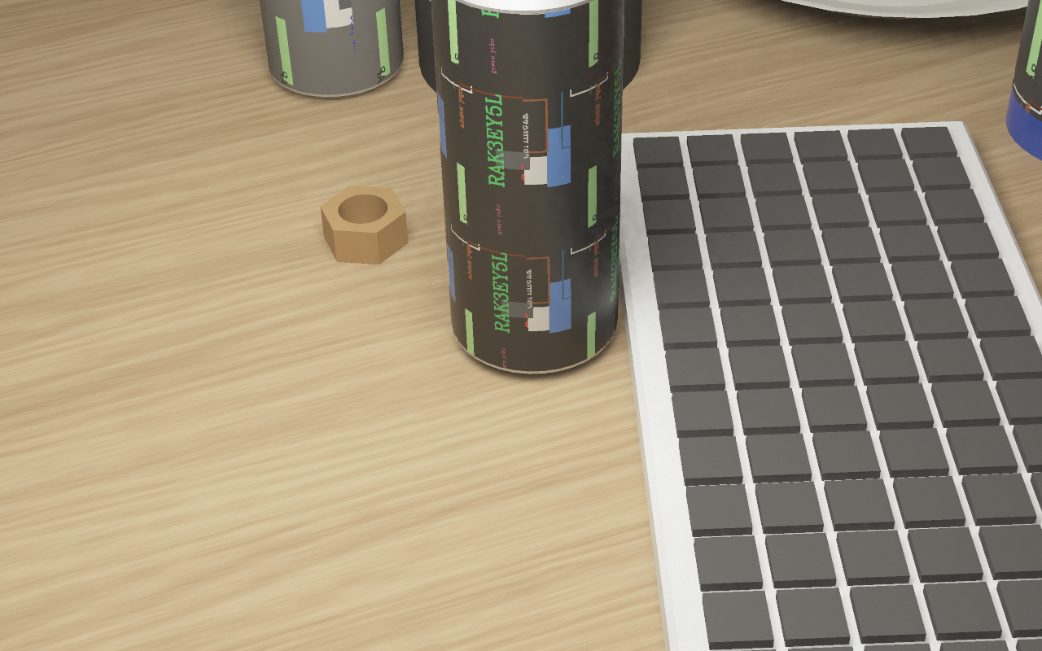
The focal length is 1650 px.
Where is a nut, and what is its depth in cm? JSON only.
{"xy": [364, 225], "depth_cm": 55.3}
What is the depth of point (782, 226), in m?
0.543
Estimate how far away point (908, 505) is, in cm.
44.5
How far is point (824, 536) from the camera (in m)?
0.438
